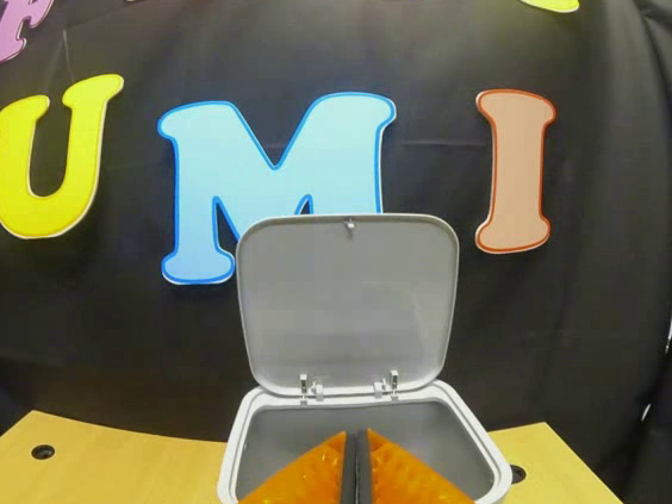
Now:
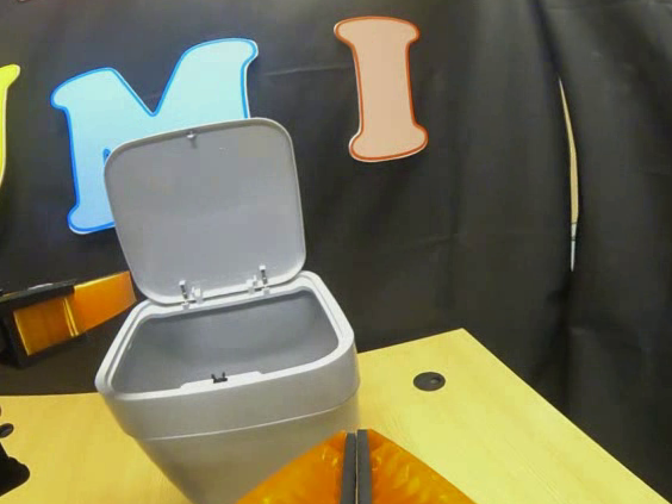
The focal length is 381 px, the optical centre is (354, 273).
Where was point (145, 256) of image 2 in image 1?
[267, 341]
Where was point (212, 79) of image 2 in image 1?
[344, 138]
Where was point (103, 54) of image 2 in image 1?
[221, 84]
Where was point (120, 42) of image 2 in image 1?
[242, 73]
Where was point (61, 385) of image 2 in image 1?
[121, 420]
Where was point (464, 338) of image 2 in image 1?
[545, 432]
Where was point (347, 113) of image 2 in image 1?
[478, 197]
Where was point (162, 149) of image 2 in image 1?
[313, 232]
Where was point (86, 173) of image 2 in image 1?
[190, 218]
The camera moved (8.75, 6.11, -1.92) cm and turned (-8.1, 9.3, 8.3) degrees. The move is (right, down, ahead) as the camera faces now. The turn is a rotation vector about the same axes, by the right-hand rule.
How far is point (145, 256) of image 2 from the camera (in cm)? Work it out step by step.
Same point in image 1: (267, 341)
Lens distortion: too large to triangulate
Depth ≈ 34.9 cm
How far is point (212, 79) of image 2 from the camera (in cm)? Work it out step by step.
Same point in image 1: (344, 138)
Lens distortion: too large to triangulate
Depth ≈ 47.7 cm
